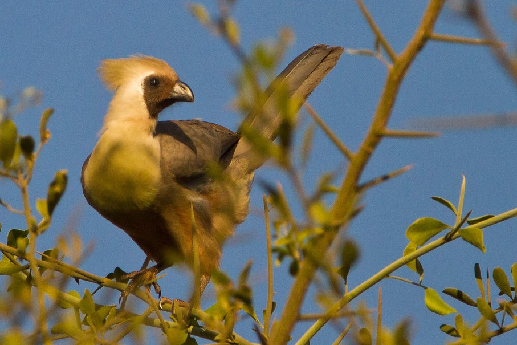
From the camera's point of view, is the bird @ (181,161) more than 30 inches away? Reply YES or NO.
YES.
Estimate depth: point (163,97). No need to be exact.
102 centimetres.
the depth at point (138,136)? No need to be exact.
97 centimetres.
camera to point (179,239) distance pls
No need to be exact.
97 centimetres.
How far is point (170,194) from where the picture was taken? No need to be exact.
98 centimetres.
